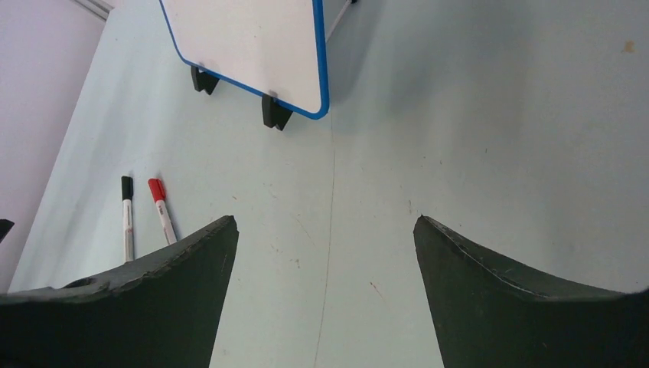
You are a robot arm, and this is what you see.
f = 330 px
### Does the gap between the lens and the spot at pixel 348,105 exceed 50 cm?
No.

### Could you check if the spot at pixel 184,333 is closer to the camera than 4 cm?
No.

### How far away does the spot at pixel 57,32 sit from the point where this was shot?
70.9 cm.

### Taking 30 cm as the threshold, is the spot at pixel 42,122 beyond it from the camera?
Yes.

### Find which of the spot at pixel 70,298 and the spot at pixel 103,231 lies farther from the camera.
The spot at pixel 103,231.

